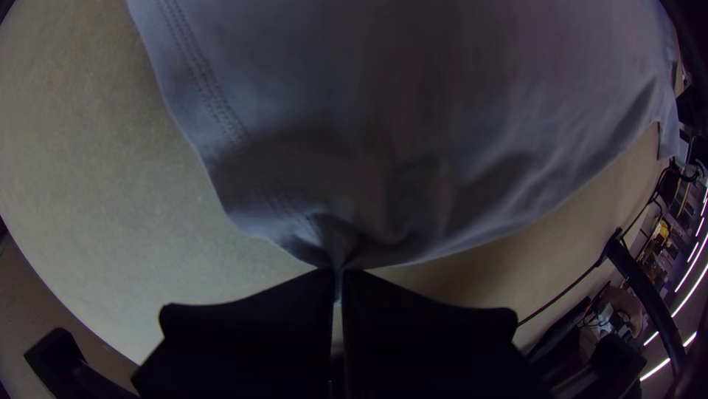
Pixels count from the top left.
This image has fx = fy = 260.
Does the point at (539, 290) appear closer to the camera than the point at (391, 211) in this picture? no
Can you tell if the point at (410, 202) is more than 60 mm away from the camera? yes
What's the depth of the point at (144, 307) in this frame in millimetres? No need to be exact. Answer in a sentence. The range from the camera to the point at (144, 307) is 123 mm.
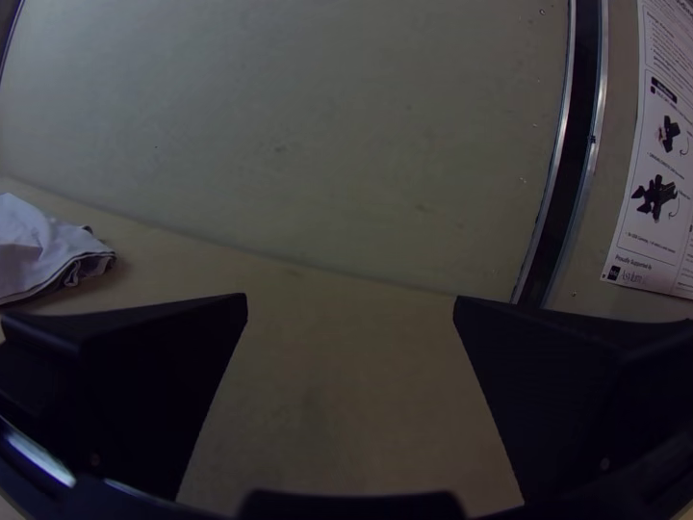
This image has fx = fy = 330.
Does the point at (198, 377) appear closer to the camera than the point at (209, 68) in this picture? yes
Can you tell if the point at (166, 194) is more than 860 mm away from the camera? no
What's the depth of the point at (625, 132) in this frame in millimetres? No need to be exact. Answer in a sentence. The range from the camera to the point at (625, 132) is 474 mm.
